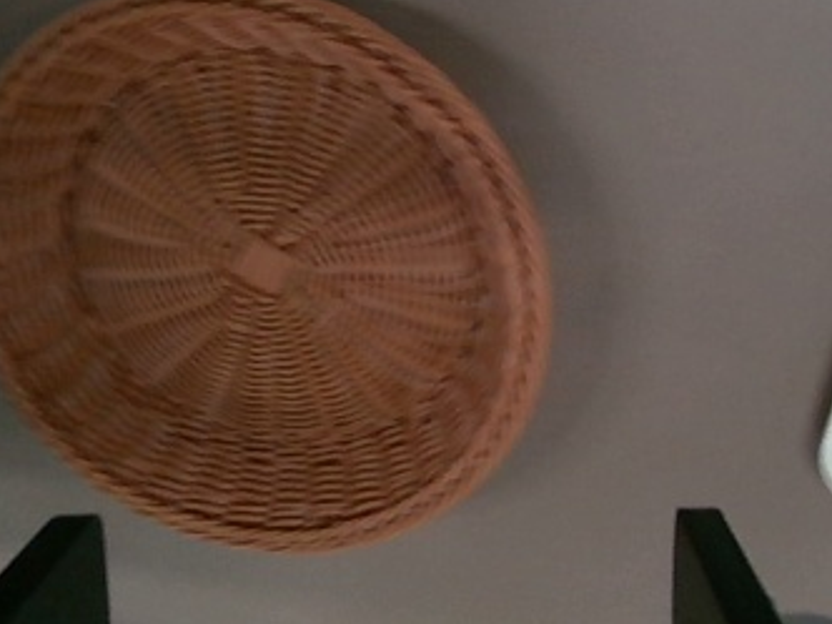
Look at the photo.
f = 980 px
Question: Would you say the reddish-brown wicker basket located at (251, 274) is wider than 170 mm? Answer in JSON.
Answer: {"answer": true}

